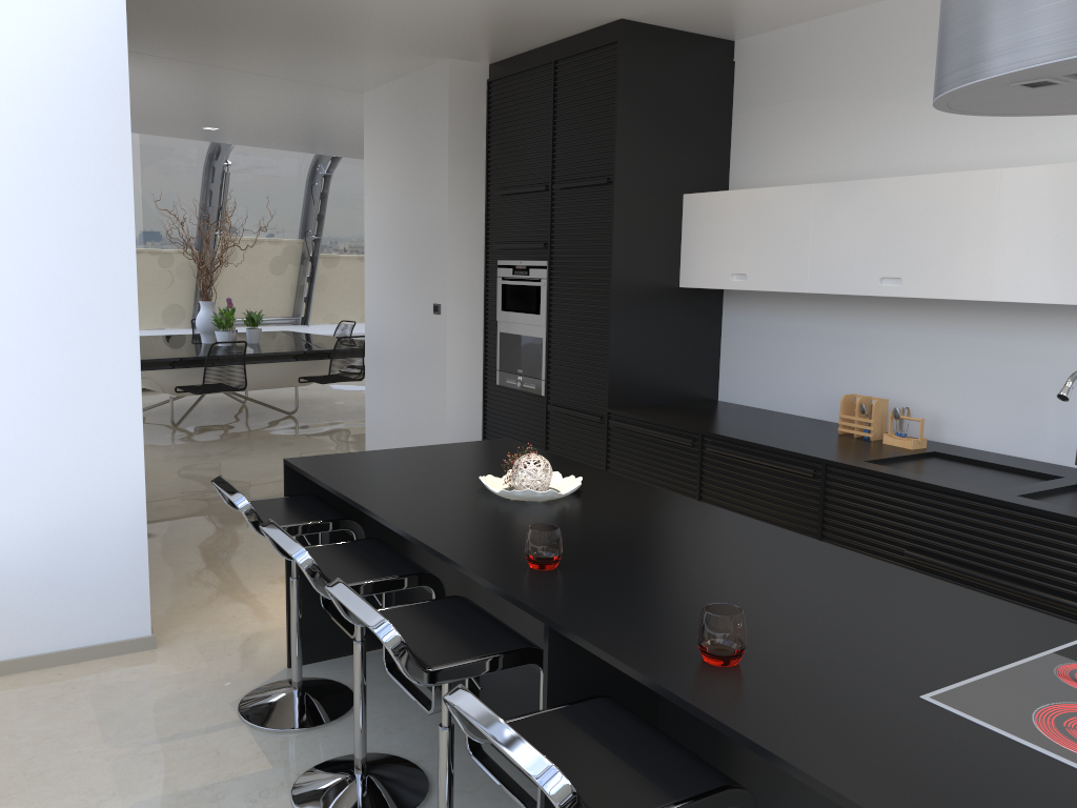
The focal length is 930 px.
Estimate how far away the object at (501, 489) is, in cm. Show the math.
Opposite edges: (481, 482), (583, 478)
Real size ≈ 34.7 cm
Apparent size = √((583 − 481)² + (482 − 478)²) = 102 px
Depth = focal length × real size / apparent size = 930 × 34.7 / 102 = 316.4 cm
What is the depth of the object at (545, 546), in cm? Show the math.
Opposite edges: (543, 523), (543, 570)
Real size ≈ 12.1 cm
Apparent size = 570 − 523 = 47 px
Depth = focal length × real size / apparent size = 930 × 12.1 / 47 = 239.4 cm
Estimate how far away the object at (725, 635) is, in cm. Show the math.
Opposite edges: (722, 603), (722, 666)
Real size ≈ 12.4 cm
Apparent size = 666 − 603 = 63 px
Depth = focal length × real size / apparent size = 930 × 12.4 / 63 = 183.0 cm
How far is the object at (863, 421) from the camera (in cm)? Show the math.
Opposite edges: (839, 417), (887, 417)
Real size ≈ 23.1 cm
Apparent size = 887 − 839 = 48 px
Depth = focal length × real size / apparent size = 930 × 23.1 / 48 = 447.6 cm
